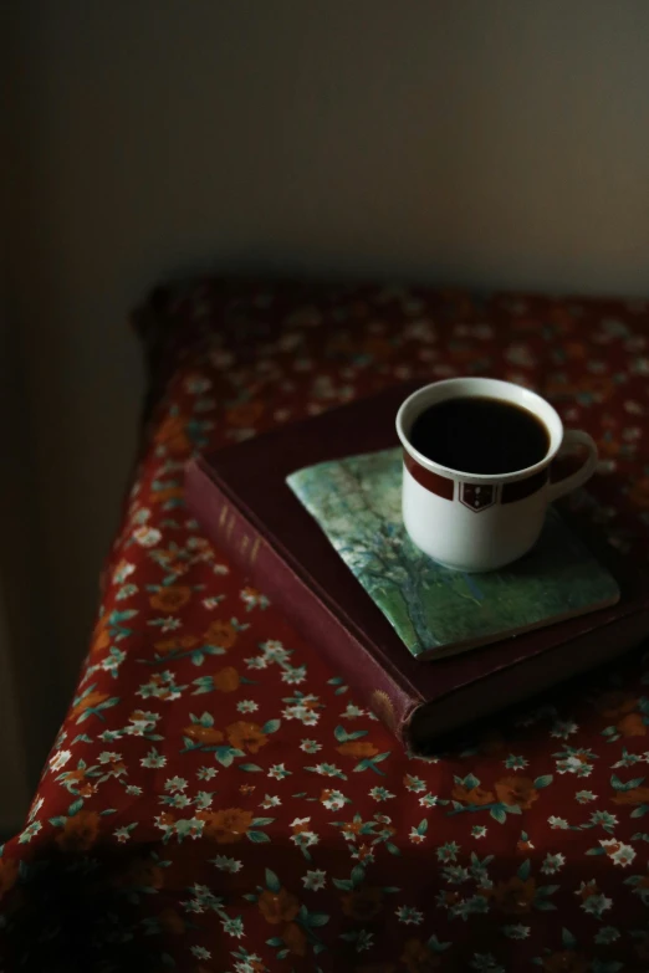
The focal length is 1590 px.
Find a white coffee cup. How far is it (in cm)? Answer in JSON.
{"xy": [484, 500], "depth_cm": 74.2}
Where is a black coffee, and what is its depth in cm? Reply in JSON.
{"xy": [480, 435], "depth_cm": 77.8}
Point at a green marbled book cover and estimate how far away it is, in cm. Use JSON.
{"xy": [432, 585], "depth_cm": 76.5}
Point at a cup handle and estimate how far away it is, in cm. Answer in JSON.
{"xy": [582, 470], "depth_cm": 78.8}
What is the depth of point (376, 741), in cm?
75.0
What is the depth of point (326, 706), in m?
0.77
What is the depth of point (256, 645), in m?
0.80
